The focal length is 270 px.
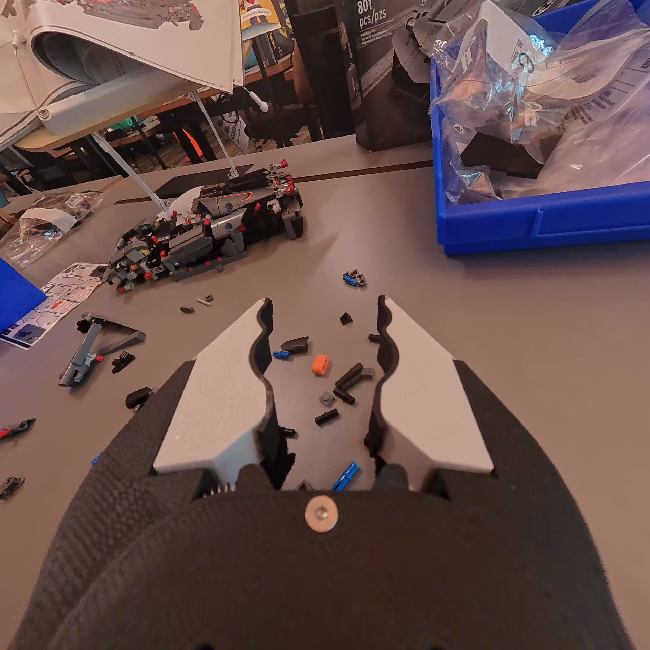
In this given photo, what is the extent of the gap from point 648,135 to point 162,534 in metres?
0.32

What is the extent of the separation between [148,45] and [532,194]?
0.41 m

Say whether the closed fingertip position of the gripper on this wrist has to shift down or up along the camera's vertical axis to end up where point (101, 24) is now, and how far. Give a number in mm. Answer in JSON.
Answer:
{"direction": "up", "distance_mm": 290}

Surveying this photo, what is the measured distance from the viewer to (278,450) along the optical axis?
0.18 meters

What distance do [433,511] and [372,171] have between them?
443 millimetres

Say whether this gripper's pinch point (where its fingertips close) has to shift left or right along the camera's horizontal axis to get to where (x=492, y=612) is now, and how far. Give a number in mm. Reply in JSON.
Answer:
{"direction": "right", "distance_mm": 23}

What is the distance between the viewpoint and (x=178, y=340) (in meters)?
0.28

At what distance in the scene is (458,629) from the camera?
1.48 inches

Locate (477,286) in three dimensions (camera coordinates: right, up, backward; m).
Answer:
(0.123, 0.031, -0.219)

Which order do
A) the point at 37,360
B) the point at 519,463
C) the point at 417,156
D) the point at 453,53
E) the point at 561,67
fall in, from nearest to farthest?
1. the point at 519,463
2. the point at 561,67
3. the point at 453,53
4. the point at 37,360
5. the point at 417,156

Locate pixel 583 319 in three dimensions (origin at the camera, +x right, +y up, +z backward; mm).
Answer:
(169, 3, -179)

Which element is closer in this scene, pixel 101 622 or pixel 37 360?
pixel 101 622

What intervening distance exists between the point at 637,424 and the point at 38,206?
0.93 metres

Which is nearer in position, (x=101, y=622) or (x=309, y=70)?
(x=101, y=622)

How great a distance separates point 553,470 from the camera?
0.198ft

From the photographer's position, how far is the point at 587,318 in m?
0.18

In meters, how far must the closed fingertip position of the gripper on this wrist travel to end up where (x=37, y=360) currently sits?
0.39

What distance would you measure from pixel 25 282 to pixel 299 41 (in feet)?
3.07

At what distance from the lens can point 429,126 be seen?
0.40 meters

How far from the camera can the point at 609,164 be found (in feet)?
0.63

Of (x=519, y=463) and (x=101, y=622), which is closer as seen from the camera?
(x=101, y=622)

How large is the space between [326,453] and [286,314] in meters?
0.13

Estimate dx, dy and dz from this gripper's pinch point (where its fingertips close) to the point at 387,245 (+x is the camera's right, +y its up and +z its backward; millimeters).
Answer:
(64, 68, -131)

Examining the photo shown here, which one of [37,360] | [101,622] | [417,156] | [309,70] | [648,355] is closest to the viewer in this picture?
[101,622]

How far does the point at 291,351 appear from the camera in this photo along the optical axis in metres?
0.23

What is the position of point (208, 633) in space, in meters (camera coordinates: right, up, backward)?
(-0.016, -0.042, -0.037)

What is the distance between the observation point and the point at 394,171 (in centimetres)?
38.3
